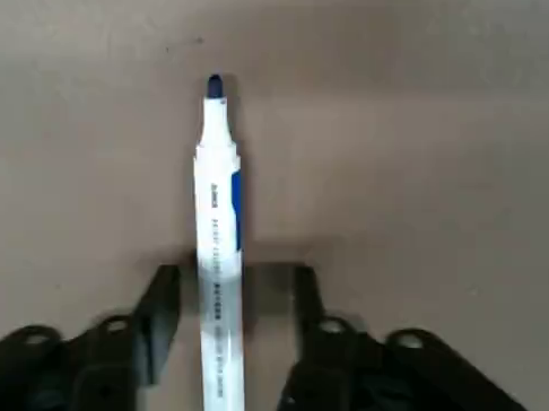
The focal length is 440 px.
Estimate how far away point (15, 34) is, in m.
0.143
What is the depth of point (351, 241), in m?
0.154
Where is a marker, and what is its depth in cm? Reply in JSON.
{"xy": [217, 163], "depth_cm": 13.2}
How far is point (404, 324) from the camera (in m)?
0.160
